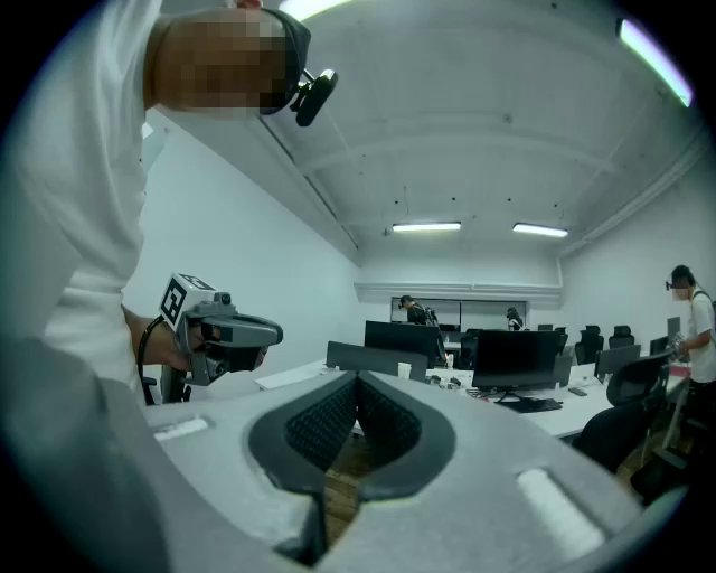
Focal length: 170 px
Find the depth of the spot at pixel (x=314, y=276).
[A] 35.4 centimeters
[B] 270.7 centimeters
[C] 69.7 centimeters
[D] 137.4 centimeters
B
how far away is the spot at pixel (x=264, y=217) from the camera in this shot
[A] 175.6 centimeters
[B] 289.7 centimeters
A
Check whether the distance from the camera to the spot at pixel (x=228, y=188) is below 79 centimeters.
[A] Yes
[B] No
B
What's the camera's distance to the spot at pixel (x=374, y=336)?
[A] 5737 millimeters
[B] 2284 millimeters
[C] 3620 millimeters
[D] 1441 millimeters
D
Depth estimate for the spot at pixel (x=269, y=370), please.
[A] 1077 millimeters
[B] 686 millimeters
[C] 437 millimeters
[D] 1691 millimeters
D
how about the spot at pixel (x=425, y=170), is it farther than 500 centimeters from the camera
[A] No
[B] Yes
A
